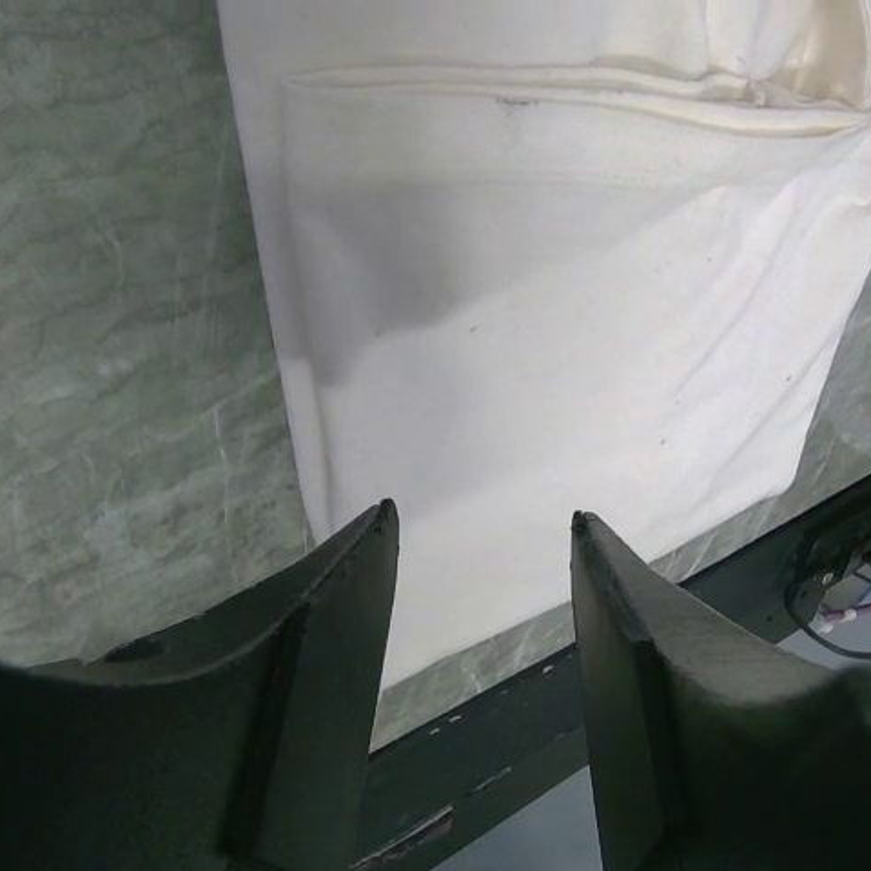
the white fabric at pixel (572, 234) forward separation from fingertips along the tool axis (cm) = 9.8
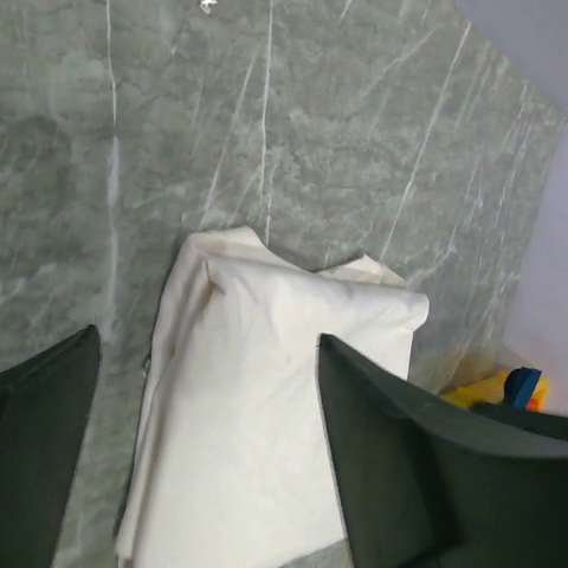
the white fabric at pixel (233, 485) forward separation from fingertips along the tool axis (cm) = 1.0
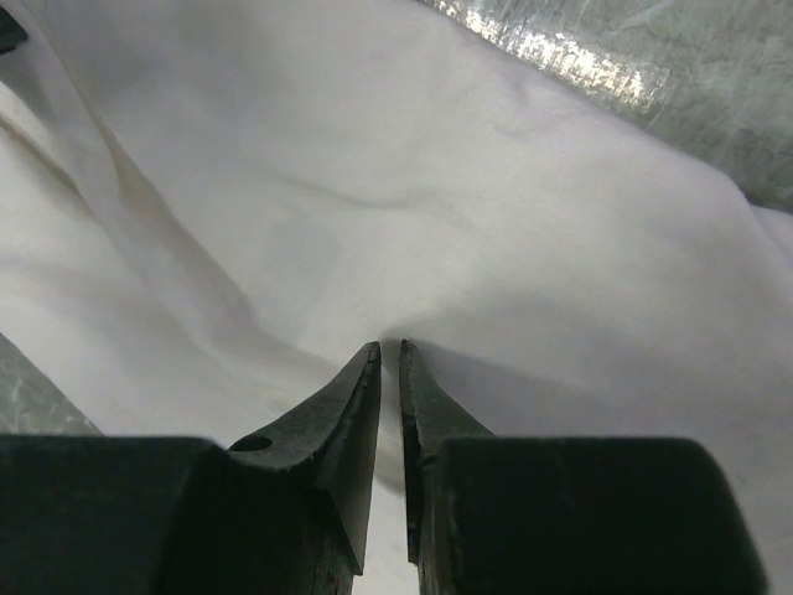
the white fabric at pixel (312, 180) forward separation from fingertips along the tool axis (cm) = 4.5
